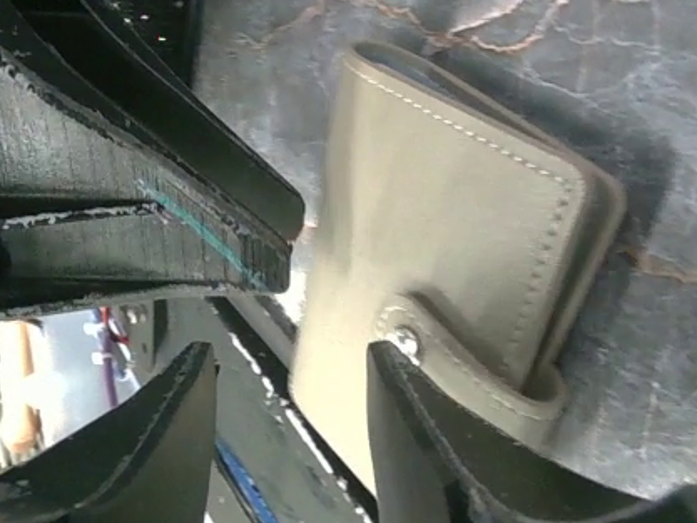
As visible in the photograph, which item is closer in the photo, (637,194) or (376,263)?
(637,194)

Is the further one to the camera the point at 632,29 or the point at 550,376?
the point at 550,376

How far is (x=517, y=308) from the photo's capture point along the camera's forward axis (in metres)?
0.141

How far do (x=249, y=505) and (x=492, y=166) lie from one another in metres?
0.220

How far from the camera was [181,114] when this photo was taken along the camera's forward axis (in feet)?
0.562

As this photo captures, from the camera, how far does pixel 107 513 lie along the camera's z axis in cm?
6.4

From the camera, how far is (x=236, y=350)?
11.61 inches

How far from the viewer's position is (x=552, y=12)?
0.454 ft

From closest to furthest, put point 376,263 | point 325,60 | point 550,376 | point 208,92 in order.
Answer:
point 550,376
point 376,263
point 325,60
point 208,92

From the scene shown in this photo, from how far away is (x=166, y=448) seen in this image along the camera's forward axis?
90 millimetres

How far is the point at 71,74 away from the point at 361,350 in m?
0.095

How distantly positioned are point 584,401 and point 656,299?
2.8cm

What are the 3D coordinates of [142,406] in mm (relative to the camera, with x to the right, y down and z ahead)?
(-30, 21, 102)

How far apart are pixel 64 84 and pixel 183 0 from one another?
0.145 m

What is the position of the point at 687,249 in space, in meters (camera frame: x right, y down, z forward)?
(0.056, -0.002, 0.124)

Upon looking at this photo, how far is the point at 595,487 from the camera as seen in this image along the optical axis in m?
0.077

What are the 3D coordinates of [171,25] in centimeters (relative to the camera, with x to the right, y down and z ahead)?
(-7.0, -9.2, 27.9)

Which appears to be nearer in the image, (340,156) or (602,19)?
(602,19)

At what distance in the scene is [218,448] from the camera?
0.324 metres

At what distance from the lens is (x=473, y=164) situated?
0.466 feet

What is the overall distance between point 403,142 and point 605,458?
3.00 inches

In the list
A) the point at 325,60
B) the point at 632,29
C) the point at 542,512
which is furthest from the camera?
the point at 325,60

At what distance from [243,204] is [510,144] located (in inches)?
2.58
